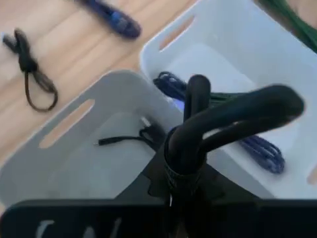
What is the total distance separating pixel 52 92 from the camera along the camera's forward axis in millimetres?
245

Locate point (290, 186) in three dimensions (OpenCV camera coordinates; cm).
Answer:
(13.5, 7.0, 21.9)

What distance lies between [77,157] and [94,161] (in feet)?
0.060

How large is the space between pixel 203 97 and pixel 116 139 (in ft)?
0.588

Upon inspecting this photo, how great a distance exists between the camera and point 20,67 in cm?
23.6

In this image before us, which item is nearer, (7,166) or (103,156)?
(7,166)

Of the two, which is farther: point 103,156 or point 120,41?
point 120,41

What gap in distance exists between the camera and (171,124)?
197 millimetres

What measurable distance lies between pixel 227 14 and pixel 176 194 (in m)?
0.229

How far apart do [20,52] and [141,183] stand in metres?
0.253

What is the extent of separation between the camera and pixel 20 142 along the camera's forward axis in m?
0.226

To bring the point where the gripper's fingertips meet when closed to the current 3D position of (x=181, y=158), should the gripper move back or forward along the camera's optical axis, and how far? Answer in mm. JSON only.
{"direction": "back", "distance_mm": 46}

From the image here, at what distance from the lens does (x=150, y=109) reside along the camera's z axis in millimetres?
206

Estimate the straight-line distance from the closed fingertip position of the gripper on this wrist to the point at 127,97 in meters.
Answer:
0.119

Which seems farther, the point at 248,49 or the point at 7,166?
the point at 248,49

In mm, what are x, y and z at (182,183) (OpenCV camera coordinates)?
(8, 21, 68)

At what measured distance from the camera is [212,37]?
27.3cm

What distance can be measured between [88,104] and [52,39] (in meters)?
0.133

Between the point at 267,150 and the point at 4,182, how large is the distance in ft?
0.801

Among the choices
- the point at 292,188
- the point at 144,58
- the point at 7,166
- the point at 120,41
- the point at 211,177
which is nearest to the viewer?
the point at 211,177

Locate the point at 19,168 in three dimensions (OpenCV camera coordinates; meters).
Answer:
(-0.102, 0.036, 0.154)

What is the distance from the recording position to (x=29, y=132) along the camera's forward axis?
23.0 cm

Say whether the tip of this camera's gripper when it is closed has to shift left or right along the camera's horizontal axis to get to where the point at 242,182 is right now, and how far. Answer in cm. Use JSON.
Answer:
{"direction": "right", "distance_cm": 6.1}

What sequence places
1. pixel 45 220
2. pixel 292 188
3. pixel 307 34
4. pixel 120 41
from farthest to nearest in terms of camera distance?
pixel 307 34 > pixel 120 41 > pixel 292 188 > pixel 45 220

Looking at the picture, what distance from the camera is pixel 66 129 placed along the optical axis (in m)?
0.191

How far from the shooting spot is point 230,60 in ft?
0.923

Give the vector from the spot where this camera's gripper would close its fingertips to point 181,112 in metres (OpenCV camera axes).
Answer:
(0.010, -0.025, 0.062)
